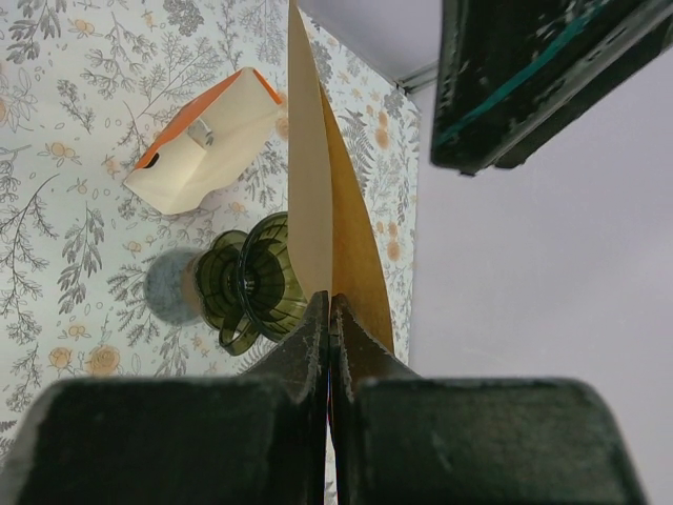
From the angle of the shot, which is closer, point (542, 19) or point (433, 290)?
point (542, 19)

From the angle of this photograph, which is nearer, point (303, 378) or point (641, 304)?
point (303, 378)

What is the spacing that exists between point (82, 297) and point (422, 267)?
585mm

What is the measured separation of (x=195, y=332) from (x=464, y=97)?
45.3 cm

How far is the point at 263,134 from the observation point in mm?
446

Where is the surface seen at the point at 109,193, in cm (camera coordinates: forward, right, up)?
(43.0, -23.6, 6.4)

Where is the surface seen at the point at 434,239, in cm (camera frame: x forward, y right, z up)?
(80.2, 19.5, 2.8)

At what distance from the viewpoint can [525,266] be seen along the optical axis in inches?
26.35

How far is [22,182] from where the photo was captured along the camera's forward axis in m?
0.377

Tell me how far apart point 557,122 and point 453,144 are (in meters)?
0.053

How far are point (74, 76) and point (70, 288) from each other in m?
0.216

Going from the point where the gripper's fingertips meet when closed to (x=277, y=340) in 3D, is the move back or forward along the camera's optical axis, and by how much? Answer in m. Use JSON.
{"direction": "forward", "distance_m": 0.160}

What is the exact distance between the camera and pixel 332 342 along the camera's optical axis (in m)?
0.100

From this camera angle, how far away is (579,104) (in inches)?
4.83

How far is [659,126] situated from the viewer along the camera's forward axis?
577 mm

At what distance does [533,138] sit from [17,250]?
1.394 ft

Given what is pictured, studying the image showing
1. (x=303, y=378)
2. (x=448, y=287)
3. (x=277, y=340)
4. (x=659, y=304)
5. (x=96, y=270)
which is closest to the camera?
(x=303, y=378)

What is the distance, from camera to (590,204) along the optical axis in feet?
2.034

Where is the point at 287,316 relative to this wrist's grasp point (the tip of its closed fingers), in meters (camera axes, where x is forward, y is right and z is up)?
(0.209, -0.039, -0.036)

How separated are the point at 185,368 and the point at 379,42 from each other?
0.696 meters

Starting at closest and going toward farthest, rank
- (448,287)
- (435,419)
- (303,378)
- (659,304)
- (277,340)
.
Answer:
(435,419)
(303,378)
(277,340)
(659,304)
(448,287)

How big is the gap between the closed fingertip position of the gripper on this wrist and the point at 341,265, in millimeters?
15

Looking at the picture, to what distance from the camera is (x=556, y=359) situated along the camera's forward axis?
608mm

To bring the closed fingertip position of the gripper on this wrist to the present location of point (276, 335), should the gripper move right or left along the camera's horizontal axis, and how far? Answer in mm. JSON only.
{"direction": "left", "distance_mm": 42}

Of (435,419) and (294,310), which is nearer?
(435,419)

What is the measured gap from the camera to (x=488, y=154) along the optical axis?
0.306 feet

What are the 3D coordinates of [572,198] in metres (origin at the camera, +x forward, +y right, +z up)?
(0.640, 0.372, 0.087)
